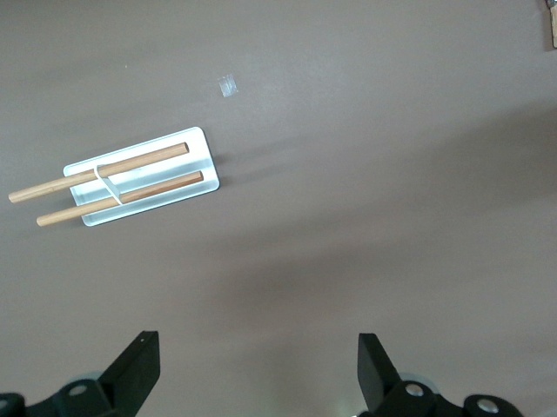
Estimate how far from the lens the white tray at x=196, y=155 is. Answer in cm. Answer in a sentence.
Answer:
The white tray at x=196, y=155 sits 55 cm from the camera.
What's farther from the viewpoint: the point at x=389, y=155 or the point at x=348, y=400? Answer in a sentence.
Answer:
Of the point at x=389, y=155 and the point at x=348, y=400, the one sitting further away is the point at x=348, y=400.
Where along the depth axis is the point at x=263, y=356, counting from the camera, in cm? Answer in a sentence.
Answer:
The estimated depth of the point at x=263, y=356 from the camera is 62 cm.
